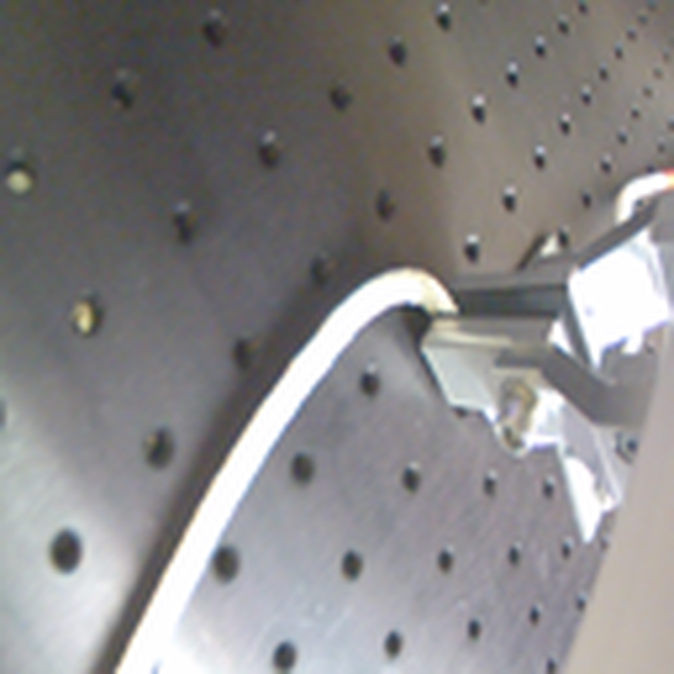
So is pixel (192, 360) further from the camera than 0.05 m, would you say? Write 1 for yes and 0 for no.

1

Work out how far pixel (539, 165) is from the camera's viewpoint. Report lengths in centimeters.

18.8 cm

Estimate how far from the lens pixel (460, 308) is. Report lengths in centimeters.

14.8 cm

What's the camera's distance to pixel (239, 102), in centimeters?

11.8 cm

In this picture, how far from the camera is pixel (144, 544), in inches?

4.1 in

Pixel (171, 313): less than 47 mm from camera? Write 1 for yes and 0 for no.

0

